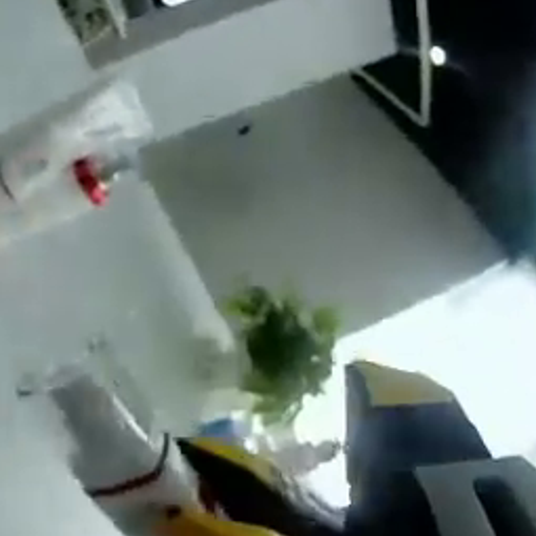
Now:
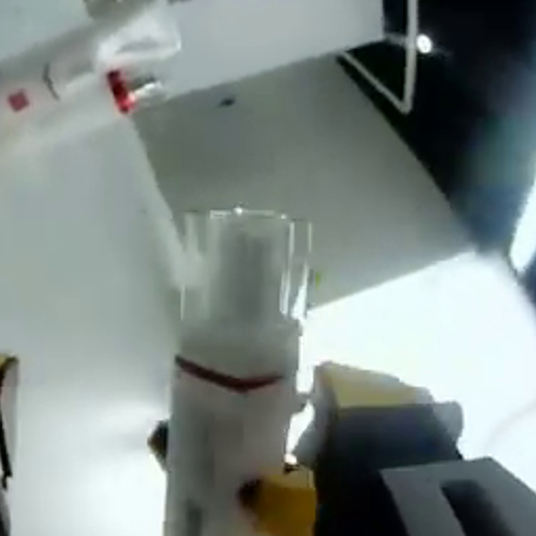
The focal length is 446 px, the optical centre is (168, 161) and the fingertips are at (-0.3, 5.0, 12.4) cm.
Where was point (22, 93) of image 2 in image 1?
out of view
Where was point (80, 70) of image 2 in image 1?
[37, 169]
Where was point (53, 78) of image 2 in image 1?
[8, 180]
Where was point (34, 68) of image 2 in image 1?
out of view
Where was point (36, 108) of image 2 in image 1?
out of view
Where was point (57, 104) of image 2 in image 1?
[16, 205]
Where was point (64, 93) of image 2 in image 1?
[21, 195]
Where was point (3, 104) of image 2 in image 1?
out of view
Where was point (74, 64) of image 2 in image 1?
[30, 162]
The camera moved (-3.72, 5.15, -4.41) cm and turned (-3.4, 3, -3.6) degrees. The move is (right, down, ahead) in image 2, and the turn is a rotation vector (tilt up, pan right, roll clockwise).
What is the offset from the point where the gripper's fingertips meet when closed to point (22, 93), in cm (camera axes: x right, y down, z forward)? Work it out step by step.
In image 1: out of view, so can't triangulate
Estimated depth ≈ 33.1 cm
Right of the camera ≈ -11.4 cm
Down from the camera ≈ -5.3 cm
Offset = (right, down, depth) − fingertips = (-11.4, -5.3, 33.1) − (-0.3, 5.0, 12.4) = (-11.1, -10.3, 20.7) cm
Would the fingertips close on that exact spot? no
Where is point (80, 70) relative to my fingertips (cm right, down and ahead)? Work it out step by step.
In image 1: (37, 169)
Lens distortion: small
With the camera's turn undone = (37, 169) rotated by (3.4, -3, 3.6) degrees = (12, 133)
Shift in x = 12 − 80 = -68 px
Pixels from centre = 12 − 168 = -156 px
Depth = (focal length × move right − pixels from centre × move ahead) / shift = (446 × (-3.72) − (-156) × (-4.41)) / (-68) = (-1659.12 − 687.96) / (-68) = -2347.08 / (-68) = 34.5 cm
Right of the camera ≈ -7.0 cm
Down from the camera ≈ -7.3 cm
Offset = (right, down, depth) − fingertips = (-7.0, -7.3, 34.5) − (-0.3, 5.0, 12.4) = (-6.7, -12.3, 22.1) cm
Would the fingertips close on that exact spot? no
